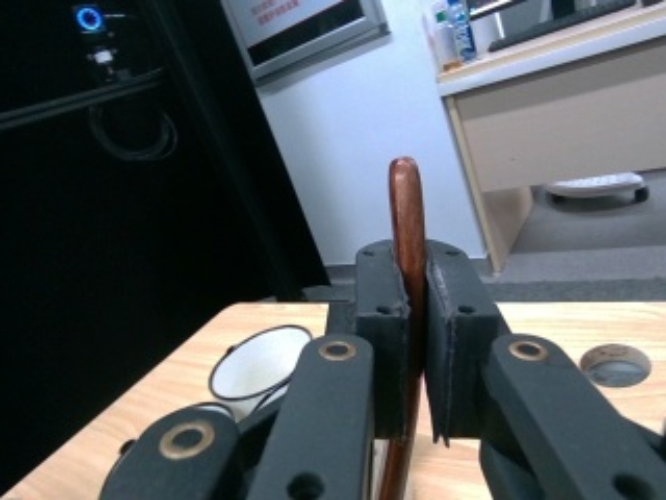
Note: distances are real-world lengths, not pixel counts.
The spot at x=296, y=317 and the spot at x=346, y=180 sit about 1.23 m from each other.
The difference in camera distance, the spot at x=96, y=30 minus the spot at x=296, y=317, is 0.82 m.
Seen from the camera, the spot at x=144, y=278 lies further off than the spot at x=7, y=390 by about 0.30 m.
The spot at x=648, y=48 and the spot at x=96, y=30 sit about 1.56 m from each other.
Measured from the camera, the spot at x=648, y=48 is 1.05 m away.
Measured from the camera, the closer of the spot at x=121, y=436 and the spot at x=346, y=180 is the spot at x=121, y=436.
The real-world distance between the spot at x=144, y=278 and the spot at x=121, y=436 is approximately 1.12 m.
